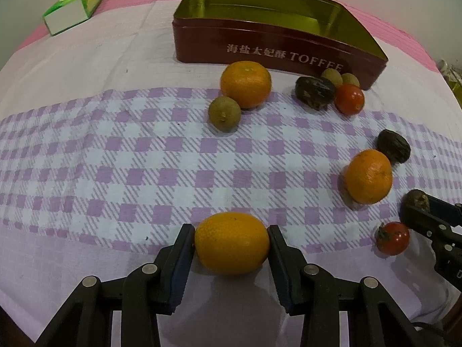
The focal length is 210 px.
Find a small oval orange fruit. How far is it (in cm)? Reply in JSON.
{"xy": [232, 243], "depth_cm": 9.7}
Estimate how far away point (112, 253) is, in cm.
11.5
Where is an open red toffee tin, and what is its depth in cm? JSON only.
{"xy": [262, 32], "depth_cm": 14.6}
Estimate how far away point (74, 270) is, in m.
0.106
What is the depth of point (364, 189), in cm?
12.2
